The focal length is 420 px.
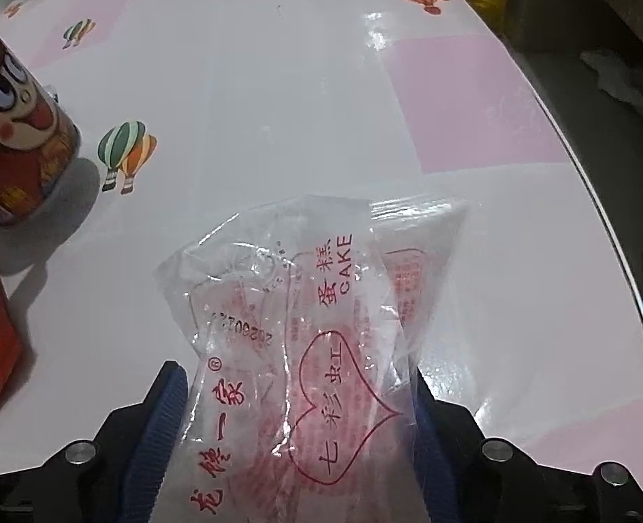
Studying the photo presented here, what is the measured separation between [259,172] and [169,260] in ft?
0.167

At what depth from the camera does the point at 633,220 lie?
57.8cm

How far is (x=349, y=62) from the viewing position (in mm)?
189

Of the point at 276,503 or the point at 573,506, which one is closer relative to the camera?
the point at 573,506

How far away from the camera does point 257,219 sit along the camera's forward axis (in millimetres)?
156

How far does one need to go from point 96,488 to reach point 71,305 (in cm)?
11.8

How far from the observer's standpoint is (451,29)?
7.61 inches

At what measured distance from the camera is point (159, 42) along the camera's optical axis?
0.228 metres

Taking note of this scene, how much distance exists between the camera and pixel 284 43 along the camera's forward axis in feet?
0.667

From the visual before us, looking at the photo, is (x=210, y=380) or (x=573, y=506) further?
(x=210, y=380)

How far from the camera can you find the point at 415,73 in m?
0.180

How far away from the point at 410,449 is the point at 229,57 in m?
0.205

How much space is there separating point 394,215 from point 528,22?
2.844 ft

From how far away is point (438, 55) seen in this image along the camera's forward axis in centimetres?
18.4

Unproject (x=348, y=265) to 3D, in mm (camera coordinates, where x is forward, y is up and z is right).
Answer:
(135, -1, 9)

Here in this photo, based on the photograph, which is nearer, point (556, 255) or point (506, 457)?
point (506, 457)

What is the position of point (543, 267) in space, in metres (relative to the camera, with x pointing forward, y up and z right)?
(0.133, -0.002, 0.079)

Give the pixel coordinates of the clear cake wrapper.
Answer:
[316, 352]
